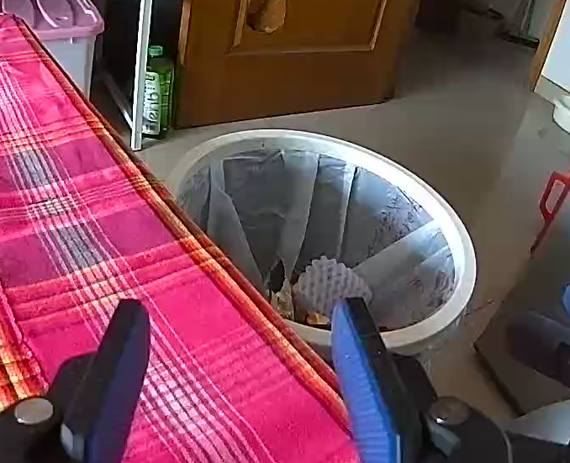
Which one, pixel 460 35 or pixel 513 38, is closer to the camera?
pixel 460 35

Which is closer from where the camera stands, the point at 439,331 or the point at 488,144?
the point at 439,331

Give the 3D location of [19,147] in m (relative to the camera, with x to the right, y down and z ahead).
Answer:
(-0.169, -0.051, 0.296)

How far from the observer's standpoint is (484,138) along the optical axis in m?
1.732

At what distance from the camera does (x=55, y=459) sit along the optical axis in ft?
0.227

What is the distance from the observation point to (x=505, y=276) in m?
1.151

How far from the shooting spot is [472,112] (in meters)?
1.898

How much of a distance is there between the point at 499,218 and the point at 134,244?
50.15 inches

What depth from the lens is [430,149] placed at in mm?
1553

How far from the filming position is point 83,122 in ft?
1.095

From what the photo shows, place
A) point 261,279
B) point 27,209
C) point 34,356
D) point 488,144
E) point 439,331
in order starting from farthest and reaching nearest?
1. point 488,144
2. point 261,279
3. point 439,331
4. point 27,209
5. point 34,356

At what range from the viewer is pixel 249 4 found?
1194mm

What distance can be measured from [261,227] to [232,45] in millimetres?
881

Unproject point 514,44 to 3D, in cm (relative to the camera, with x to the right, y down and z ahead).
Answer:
(154.4, -118.6, 302.7)

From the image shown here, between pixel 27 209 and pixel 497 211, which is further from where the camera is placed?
pixel 497 211

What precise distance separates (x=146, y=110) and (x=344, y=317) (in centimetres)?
117.7

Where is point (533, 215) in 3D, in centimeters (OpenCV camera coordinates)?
(73.3, -3.2, 140.1)

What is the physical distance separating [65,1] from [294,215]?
929mm

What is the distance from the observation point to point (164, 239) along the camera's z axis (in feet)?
0.871

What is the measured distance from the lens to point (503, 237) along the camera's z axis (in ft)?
4.187

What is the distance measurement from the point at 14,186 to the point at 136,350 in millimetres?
211

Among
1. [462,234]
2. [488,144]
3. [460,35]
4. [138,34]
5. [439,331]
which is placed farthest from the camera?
[460,35]

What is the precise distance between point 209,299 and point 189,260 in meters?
0.029
